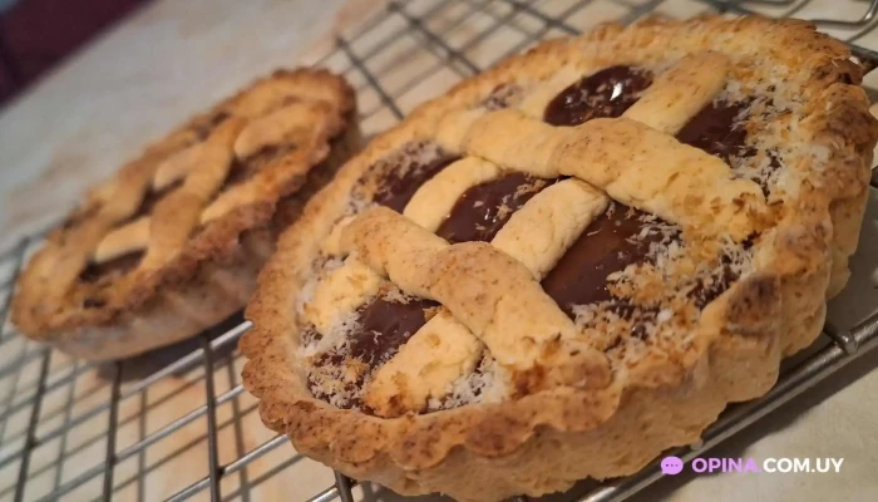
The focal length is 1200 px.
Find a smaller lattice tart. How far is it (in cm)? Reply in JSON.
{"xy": [188, 220], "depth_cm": 33.9}
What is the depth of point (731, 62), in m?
0.269
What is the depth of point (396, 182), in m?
0.306
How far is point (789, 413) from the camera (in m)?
0.243
